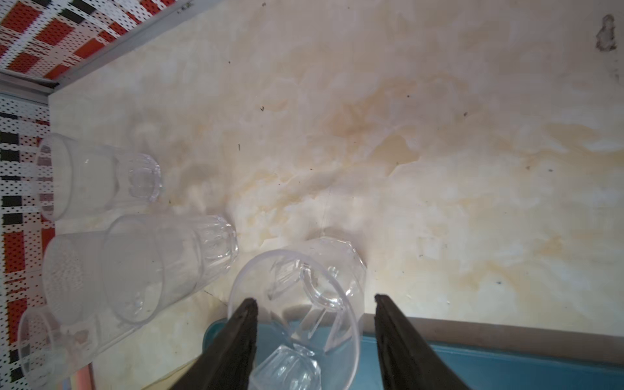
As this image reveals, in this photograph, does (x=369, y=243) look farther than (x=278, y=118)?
No

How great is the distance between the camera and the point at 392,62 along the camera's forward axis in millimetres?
191

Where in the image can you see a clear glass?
(293, 290)

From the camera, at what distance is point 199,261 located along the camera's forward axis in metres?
0.199

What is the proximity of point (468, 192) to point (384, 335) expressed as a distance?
0.446ft

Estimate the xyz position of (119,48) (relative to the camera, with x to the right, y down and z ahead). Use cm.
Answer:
(-32.6, -22.4, 36.7)

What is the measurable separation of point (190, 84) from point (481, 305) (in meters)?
0.371

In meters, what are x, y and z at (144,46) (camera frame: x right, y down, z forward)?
(-0.245, -0.196, 0.315)

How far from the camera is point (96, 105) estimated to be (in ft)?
1.173

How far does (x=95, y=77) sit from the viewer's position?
14.24 inches

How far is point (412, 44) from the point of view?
0.185 meters

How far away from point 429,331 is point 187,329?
0.916 ft

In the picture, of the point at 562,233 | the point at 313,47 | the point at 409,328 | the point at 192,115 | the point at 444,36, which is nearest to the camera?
the point at 409,328

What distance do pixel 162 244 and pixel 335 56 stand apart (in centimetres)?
21.5

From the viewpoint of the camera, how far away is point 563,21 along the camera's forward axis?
150 mm

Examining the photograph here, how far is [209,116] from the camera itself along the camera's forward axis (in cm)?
26.7

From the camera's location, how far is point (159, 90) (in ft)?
0.989

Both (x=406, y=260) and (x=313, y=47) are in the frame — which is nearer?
(x=406, y=260)
